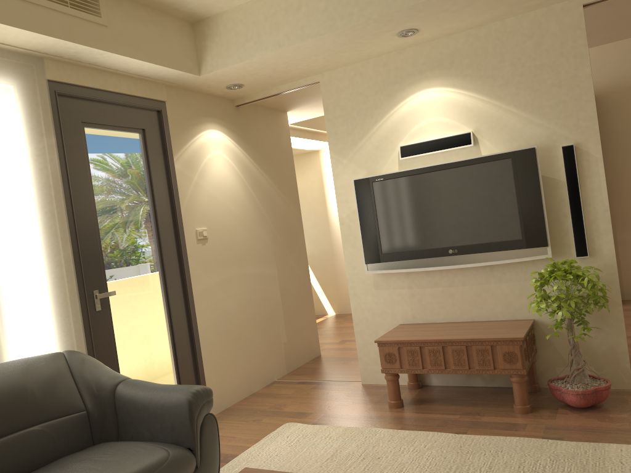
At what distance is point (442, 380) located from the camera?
4220 mm

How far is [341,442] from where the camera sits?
11.1ft

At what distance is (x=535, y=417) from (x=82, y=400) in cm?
262

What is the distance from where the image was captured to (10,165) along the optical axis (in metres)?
3.04

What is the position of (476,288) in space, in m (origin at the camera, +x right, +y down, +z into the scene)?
(1.19, 0.39, 4.04)

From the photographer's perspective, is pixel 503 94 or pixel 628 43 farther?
pixel 628 43

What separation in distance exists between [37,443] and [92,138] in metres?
1.96

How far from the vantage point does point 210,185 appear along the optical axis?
4.55 m

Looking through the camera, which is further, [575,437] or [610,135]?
[610,135]

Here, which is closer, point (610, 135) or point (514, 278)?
point (514, 278)

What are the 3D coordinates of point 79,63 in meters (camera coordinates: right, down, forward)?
(-1.50, -1.10, 3.48)

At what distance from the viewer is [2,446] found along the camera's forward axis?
94.4 inches

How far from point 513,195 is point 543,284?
26.2 inches

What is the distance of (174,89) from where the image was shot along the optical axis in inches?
169

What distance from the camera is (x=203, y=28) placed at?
4074 millimetres

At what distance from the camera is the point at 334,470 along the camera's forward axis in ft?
9.89

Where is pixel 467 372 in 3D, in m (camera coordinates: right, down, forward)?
(1.00, 0.90, 3.59)

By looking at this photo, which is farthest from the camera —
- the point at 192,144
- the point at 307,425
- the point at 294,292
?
the point at 294,292

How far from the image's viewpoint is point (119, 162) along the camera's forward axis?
382cm

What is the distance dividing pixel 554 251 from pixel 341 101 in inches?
78.3

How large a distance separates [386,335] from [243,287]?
4.66 ft

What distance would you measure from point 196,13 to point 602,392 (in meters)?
3.71

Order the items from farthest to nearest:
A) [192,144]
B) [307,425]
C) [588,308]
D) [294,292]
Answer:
1. [294,292]
2. [192,144]
3. [307,425]
4. [588,308]
